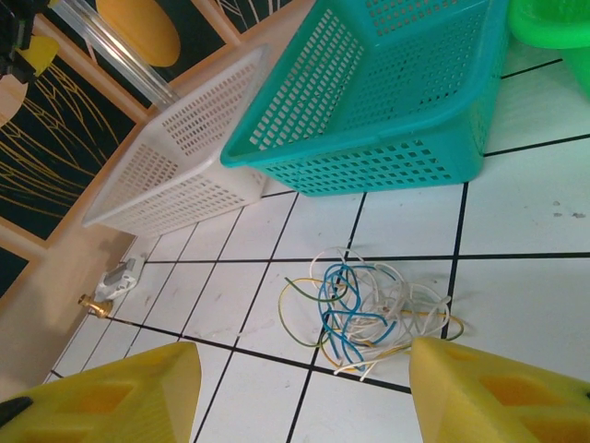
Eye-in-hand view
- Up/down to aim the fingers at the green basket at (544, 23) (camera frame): up
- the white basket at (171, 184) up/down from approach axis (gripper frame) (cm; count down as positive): 7.6
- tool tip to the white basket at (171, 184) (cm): 37.8
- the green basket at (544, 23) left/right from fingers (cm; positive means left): -14.6
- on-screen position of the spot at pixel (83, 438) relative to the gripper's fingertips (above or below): below
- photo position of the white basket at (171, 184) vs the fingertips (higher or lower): higher
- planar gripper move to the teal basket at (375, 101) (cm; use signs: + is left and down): (-9.7, -0.9)
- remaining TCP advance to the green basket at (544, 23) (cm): 17.9
